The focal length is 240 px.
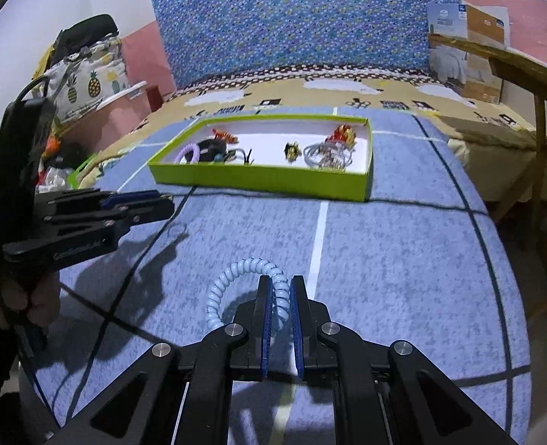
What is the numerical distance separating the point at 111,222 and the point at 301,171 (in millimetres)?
163

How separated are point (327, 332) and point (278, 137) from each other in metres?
0.32

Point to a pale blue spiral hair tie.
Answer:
(240,270)

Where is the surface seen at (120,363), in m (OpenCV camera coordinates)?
(-0.115, 0.104, 0.124)

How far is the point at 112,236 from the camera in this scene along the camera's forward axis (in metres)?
0.12

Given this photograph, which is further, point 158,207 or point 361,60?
point 361,60

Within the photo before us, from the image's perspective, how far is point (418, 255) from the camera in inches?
6.27

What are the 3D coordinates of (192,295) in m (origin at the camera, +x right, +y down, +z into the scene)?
(-0.062, 0.055, 0.167)

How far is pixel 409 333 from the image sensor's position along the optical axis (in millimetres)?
119

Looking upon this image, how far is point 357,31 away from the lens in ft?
3.14

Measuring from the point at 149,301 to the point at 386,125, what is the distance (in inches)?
15.72

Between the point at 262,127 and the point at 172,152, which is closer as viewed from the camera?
the point at 172,152

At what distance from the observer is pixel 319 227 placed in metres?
0.20

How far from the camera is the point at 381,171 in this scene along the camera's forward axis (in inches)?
9.54

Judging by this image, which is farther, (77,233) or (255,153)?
(255,153)

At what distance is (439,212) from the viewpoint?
186mm

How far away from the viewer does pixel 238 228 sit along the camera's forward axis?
0.21m

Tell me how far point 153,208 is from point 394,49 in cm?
152.4
